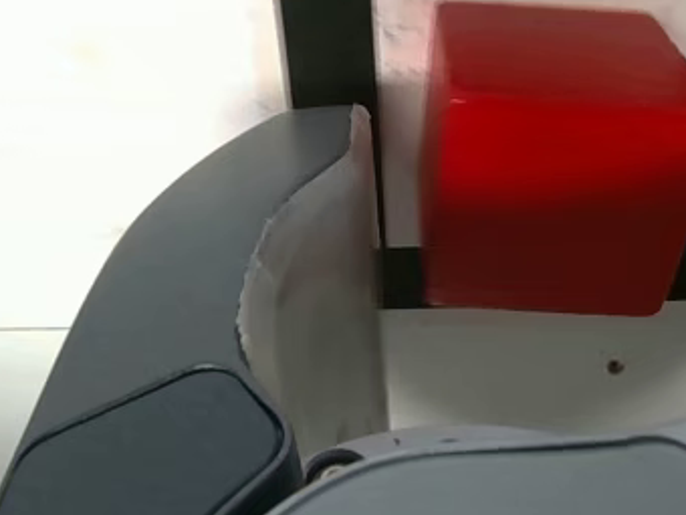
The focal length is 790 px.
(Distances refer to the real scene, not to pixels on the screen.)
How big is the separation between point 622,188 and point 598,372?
0.09 metres

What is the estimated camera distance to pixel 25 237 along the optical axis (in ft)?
0.59

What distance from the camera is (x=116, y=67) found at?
6.02 inches

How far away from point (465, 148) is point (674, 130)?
0.099 ft

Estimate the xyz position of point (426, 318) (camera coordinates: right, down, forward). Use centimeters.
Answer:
(2.0, 1.4, 18.9)

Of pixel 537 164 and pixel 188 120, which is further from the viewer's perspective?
pixel 188 120

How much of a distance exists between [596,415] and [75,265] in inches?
5.33

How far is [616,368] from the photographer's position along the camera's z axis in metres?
0.20

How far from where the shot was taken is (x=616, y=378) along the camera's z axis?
0.20 meters

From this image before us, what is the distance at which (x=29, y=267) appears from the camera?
0.610 feet

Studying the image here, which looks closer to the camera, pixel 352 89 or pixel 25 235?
pixel 352 89

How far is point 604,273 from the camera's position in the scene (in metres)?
0.13

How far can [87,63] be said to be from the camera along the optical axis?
153 mm

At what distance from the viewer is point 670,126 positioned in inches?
4.34

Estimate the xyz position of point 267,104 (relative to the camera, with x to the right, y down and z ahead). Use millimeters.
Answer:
(-15, -31, 156)

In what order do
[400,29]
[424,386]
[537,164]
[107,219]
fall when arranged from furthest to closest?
[424,386], [107,219], [400,29], [537,164]

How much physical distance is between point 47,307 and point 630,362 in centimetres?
14.3

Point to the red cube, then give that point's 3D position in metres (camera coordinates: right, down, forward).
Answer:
(565, 152), at (0.033, -0.015, 0.114)
